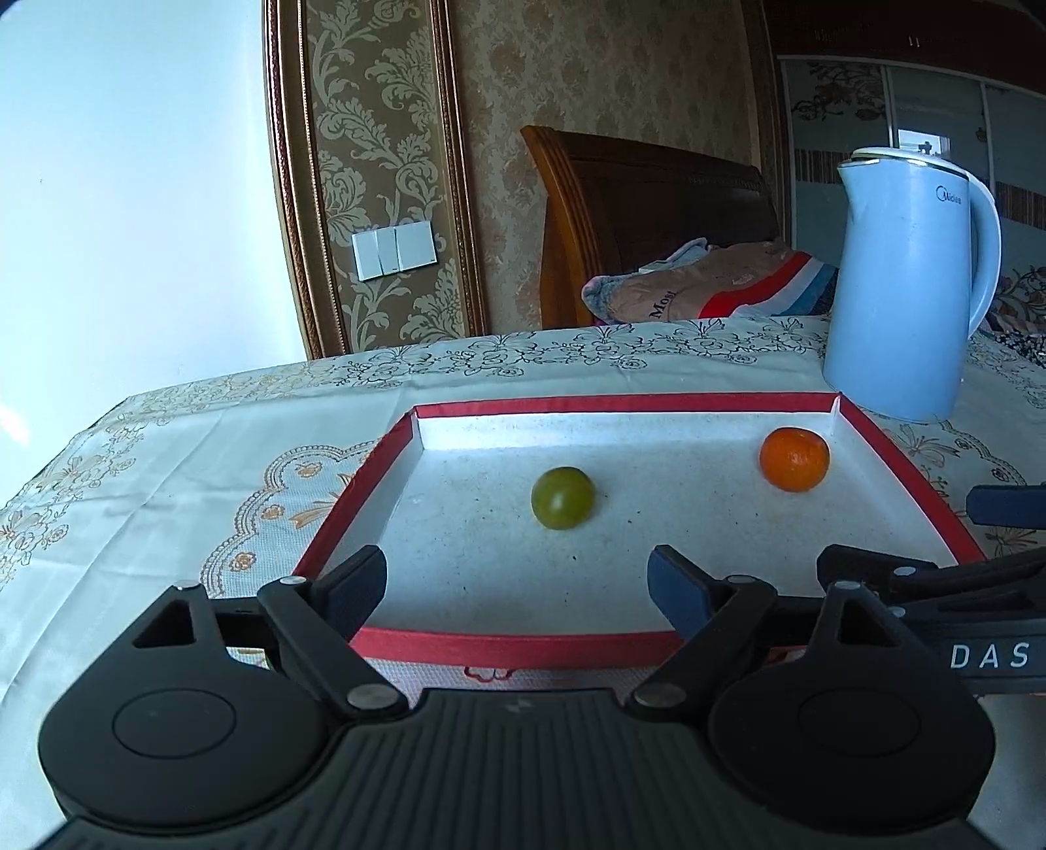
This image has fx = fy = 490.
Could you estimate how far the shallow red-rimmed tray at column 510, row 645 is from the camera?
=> 16.7 cm.
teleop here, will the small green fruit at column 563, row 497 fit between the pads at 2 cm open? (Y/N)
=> N.
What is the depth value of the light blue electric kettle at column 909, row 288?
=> 28.9 cm.
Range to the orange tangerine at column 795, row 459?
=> 24.7 cm.
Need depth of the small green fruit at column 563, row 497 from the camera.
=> 24.6 cm.
